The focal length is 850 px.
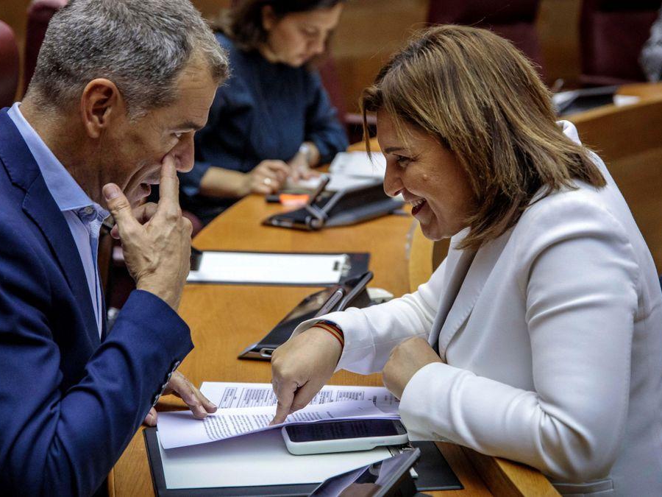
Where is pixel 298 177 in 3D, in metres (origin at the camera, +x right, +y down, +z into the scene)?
(-0.11, -0.24, 2.83)

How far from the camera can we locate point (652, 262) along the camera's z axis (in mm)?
1181

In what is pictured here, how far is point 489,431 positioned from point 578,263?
24cm

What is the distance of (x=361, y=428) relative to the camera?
1212 millimetres

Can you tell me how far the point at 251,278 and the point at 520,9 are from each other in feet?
10.8

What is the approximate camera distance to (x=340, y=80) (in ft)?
17.3

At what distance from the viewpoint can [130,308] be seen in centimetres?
104

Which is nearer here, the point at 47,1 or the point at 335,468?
the point at 335,468

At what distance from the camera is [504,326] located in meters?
1.17

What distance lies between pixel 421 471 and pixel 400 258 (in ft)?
3.38

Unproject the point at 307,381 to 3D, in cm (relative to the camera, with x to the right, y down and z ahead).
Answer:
(-3, 20, 125)

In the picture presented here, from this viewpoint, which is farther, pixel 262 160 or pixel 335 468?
pixel 262 160

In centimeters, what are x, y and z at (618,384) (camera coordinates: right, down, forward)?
(35, 16, 104)

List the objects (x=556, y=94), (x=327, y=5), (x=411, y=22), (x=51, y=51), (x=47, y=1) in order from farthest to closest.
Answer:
(x=411, y=22) > (x=556, y=94) > (x=327, y=5) > (x=47, y=1) > (x=51, y=51)

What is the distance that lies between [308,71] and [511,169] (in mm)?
2085

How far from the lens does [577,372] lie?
3.38ft

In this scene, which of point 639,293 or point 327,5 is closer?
point 639,293

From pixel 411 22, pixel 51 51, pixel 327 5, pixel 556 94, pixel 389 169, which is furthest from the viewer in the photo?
pixel 411 22

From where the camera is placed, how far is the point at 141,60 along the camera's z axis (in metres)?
1.07

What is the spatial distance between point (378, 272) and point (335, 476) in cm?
102

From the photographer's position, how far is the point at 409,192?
1.28 meters

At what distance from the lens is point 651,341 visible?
1.17 meters

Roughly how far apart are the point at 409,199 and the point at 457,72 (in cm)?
23
